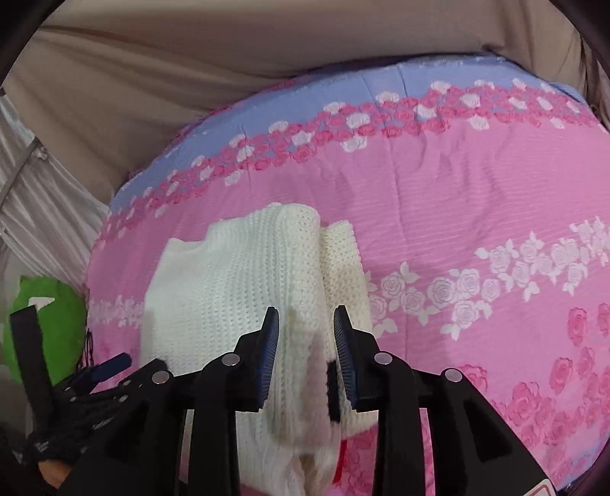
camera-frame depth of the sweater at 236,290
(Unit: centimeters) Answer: 18.1 cm from the camera.
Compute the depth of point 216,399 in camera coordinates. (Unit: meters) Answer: I'd estimate 0.057 m.
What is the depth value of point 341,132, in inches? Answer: I'd estimate 11.9 in.
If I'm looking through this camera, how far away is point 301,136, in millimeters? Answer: 331 mm.
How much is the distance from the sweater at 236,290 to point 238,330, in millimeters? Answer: Roughly 33 mm.
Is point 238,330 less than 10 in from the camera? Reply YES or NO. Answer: YES
